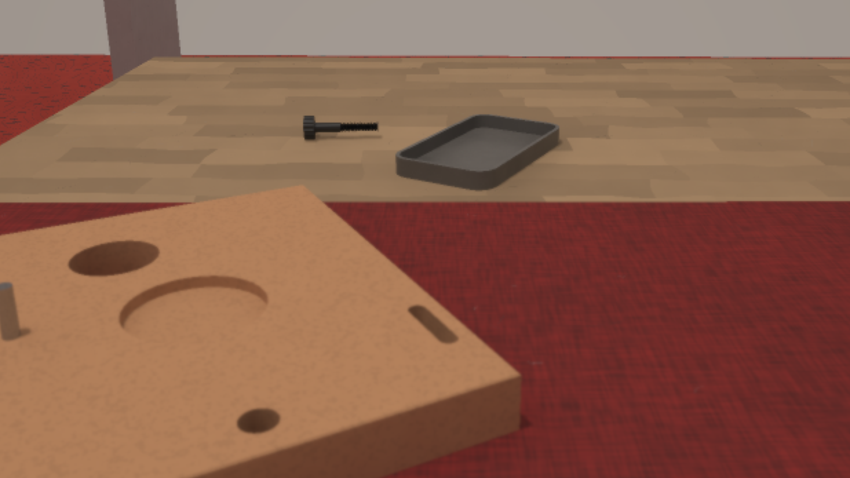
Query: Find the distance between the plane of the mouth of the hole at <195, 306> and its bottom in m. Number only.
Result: 0.004
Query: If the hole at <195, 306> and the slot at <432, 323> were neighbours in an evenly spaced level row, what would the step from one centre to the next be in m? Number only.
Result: 0.075
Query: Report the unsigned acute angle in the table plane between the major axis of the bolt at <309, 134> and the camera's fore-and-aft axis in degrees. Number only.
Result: 88
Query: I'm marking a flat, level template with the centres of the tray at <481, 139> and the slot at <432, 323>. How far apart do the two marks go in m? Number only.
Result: 0.229
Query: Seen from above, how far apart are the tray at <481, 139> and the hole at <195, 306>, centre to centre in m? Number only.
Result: 0.238
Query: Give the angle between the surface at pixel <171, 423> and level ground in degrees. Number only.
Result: 0
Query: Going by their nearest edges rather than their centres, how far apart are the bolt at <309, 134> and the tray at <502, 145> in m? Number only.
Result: 0.040
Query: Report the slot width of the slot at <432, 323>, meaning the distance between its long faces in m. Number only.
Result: 0.006
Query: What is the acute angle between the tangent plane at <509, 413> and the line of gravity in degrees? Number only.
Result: 0
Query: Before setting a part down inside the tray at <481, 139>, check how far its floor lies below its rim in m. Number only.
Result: 0.008
